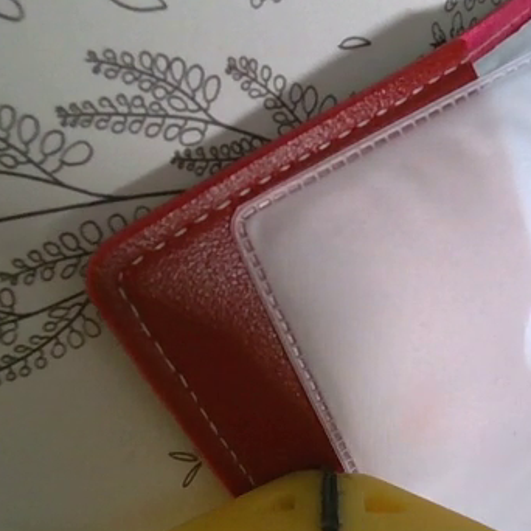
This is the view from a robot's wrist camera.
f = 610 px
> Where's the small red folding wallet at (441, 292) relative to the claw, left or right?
I'd say right.
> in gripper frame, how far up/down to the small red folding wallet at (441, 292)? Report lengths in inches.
It's 1.2 inches up in the gripper's frame.
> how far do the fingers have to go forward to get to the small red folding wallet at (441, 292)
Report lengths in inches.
I'd say 0.5 inches.
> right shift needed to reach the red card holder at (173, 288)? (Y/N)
N
